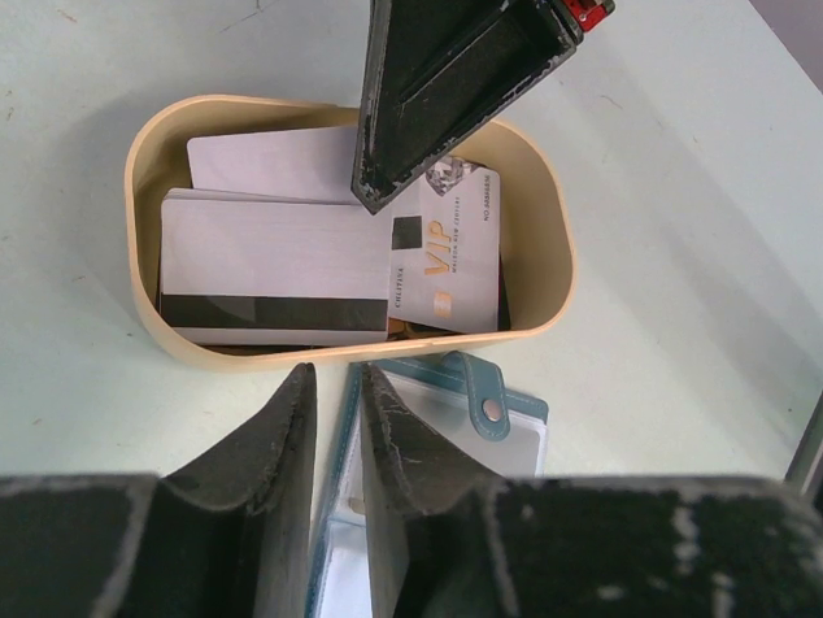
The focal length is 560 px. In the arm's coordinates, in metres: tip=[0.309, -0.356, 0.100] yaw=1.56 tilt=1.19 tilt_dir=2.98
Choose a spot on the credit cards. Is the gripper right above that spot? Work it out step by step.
Credit cards: at (274, 261)
Spot straight below the gripper: (263, 407)
Error right in the image ≈ -0.005 m
Error up in the image ≈ 0.051 m
Image right, in the arm's axes = (cos(yaw), sin(yaw)) = (cos(1.56), sin(1.56)) = (0.011, 1.000)
Image up, in the arm's axes = (-sin(yaw), cos(yaw)) = (-1.000, 0.011)
Move = error right · image right + error up · image up = -0.005 · (0.011, 1.000) + 0.051 · (-1.000, 0.011) = (-0.051, -0.004) m
Target = tip + move = (0.309, -0.356) + (-0.051, -0.004) = (0.258, -0.360) m
Distance to move = √((-0.051)² + (-0.004)²) = 0.051 m
Lined up (within 0.02 m)? 0.051 ≥ 0.02, so no
